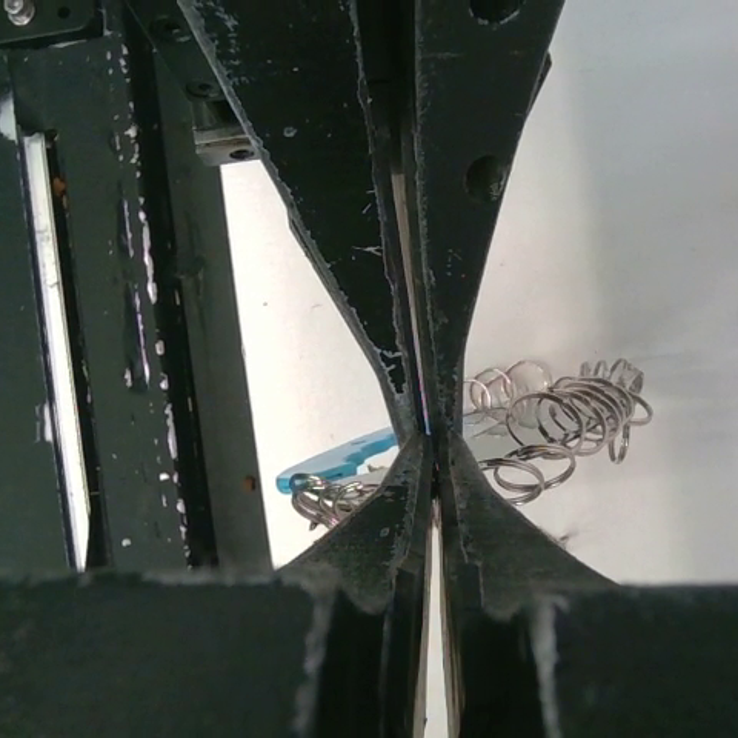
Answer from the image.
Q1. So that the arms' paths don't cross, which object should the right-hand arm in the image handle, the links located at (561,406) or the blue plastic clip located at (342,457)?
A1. The links.

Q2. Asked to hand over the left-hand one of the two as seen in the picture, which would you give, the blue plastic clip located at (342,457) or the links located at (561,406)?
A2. The blue plastic clip.

